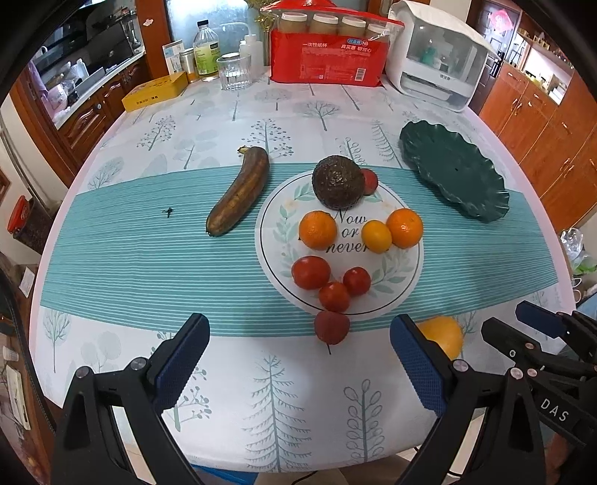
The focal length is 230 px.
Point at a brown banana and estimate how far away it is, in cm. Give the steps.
Location: (247, 185)
Edge pixels: (229, 187), (254, 202)
Apparent span = sqrt((254 - 229)^2 + (202 - 187)^2) = 29 px
Real span ≈ 3.3 cm
Distance from the camera = focal length * real span / apparent span = 230 * 3.3 / 29 = 26.2 cm
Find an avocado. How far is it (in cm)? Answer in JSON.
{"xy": [338, 181], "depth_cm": 22.7}
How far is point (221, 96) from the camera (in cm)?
41.7
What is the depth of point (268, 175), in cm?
29.6
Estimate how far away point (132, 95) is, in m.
0.392
